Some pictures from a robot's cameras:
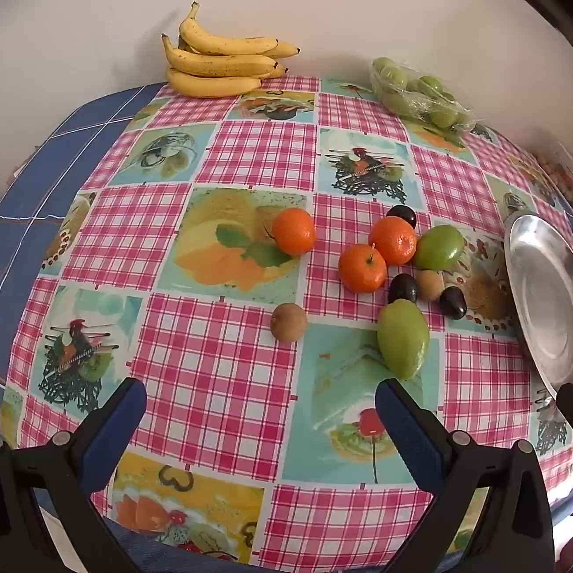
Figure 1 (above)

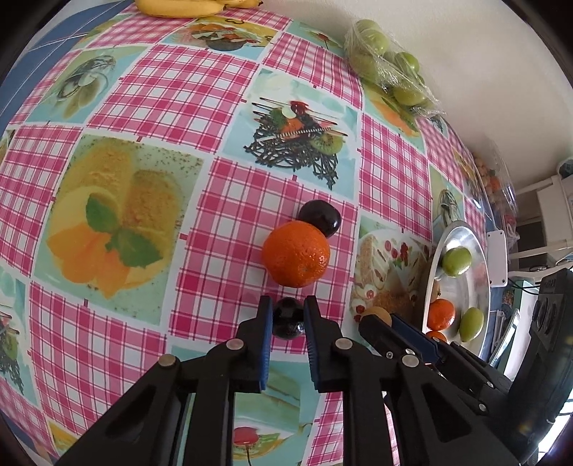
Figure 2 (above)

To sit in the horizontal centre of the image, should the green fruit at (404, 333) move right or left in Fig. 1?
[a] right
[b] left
b
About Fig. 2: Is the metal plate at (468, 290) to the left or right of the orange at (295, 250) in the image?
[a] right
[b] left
a
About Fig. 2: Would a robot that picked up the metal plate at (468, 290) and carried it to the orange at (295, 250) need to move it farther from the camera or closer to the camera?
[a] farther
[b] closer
b
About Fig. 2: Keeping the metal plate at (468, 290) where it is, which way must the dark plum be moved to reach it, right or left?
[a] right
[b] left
a
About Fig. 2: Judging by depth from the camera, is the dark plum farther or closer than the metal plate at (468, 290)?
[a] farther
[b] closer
b
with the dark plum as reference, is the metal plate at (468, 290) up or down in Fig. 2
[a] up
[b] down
b
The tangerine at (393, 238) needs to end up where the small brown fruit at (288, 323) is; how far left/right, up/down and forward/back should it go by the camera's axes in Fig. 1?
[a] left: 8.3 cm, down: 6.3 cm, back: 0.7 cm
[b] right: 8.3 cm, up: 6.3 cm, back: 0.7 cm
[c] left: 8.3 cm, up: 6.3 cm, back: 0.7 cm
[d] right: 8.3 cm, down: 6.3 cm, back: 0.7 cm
a
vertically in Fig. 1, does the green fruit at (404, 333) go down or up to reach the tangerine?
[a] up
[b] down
a
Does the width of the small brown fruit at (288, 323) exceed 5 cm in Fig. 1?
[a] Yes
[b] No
b
